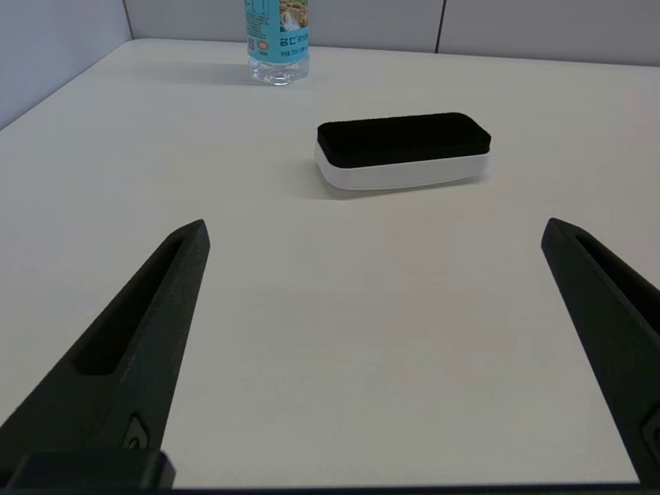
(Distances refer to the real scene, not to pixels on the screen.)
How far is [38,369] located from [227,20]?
1.673 ft

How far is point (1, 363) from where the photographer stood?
0.214 m

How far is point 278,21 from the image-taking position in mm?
437

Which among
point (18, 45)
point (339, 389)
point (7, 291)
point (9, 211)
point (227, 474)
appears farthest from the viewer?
point (18, 45)

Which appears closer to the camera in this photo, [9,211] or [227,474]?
[227,474]

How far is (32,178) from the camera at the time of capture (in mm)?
337

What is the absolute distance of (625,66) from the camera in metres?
0.569

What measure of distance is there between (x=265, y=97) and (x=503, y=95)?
0.847 ft

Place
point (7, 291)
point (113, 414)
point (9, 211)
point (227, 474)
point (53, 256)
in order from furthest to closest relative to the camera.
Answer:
point (9, 211)
point (53, 256)
point (7, 291)
point (227, 474)
point (113, 414)

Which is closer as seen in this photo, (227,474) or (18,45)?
(227,474)

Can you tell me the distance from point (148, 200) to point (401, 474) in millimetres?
246

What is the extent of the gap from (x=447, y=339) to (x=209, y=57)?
474mm

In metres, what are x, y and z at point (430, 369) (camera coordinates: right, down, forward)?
(0.049, 0.059, 0.213)

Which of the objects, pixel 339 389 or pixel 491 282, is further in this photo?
pixel 491 282

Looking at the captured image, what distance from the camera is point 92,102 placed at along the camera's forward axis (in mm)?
441

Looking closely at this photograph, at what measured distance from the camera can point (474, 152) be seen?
0.324m

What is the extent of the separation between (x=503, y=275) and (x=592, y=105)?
0.318 meters

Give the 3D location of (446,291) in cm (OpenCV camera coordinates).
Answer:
(6.7, 2.5, 25.3)

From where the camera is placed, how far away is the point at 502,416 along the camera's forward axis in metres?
0.194

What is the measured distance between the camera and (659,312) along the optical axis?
0.272 feet

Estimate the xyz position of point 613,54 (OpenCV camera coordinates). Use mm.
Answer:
(377, -256, 571)

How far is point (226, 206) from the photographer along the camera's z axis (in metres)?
0.314

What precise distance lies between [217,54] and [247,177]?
294 mm
